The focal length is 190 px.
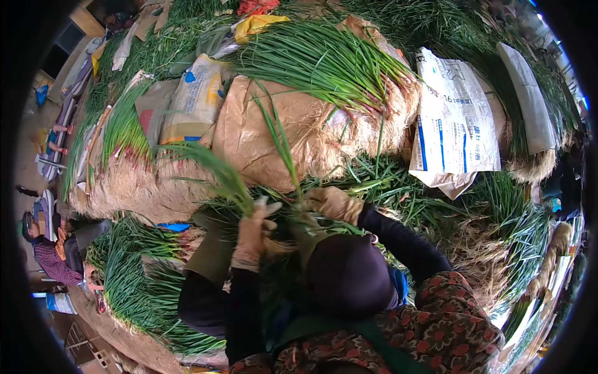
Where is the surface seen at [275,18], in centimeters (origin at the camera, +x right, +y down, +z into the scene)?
(-19.2, -106.6, 84.1)

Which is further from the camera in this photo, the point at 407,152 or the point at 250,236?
the point at 407,152

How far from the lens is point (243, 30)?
2.534 feet

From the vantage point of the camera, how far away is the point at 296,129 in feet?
1.785

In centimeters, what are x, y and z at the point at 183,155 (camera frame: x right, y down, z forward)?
(-39.6, -10.3, 52.4)

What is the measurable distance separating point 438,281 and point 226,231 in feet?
2.137

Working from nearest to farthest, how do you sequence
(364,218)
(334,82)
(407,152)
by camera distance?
(364,218), (334,82), (407,152)

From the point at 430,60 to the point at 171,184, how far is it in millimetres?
1128

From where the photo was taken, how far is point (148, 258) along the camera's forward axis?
2.423ft

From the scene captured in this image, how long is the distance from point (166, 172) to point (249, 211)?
355mm

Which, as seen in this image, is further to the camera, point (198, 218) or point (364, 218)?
point (198, 218)

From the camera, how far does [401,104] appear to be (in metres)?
0.482

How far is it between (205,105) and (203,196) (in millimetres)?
322

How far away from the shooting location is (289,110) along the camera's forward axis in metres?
0.559

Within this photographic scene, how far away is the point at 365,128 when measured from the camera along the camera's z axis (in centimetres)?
54.1

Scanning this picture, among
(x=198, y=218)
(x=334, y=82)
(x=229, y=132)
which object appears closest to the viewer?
(x=334, y=82)

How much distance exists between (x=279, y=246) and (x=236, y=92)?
1.670 ft

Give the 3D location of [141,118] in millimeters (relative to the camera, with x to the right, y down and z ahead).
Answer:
(-603, -254, 473)

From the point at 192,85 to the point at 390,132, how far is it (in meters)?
0.720

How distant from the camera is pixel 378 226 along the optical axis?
358 mm

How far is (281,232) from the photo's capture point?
2.076 ft

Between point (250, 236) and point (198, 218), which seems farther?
point (198, 218)

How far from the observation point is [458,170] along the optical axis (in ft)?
1.873
